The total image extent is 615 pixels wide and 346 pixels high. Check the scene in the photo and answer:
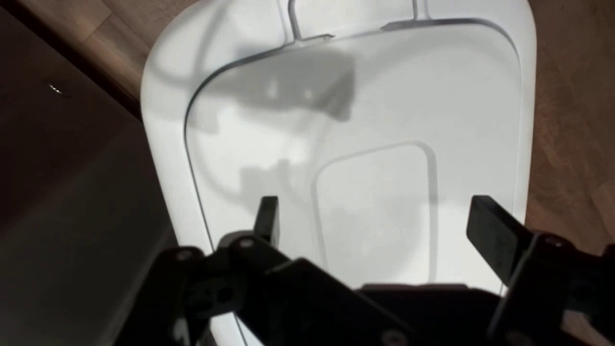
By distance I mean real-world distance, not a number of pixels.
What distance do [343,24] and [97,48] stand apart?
0.675 meters

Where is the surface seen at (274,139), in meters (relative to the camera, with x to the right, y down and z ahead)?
(-0.024, -0.024, 0.249)

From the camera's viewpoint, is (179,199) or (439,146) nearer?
(179,199)

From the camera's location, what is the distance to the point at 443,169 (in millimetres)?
289

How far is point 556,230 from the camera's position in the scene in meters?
1.182

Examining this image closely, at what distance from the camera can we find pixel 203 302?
0.366 feet

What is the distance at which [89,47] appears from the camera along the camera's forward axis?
2.329 feet

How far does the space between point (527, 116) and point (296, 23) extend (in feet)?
0.681

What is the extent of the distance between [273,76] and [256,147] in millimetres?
50

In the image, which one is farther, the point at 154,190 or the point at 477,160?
the point at 154,190

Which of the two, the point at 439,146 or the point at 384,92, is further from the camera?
the point at 439,146

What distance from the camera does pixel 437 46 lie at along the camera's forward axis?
0.251 m

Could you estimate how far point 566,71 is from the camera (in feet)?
3.173

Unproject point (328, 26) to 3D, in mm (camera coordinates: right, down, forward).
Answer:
(13, -98, 234)

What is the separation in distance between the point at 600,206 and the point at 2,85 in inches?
61.63

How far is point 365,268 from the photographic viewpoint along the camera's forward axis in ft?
1.027

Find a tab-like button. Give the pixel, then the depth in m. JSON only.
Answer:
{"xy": [352, 17], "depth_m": 0.236}

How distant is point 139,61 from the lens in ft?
2.423
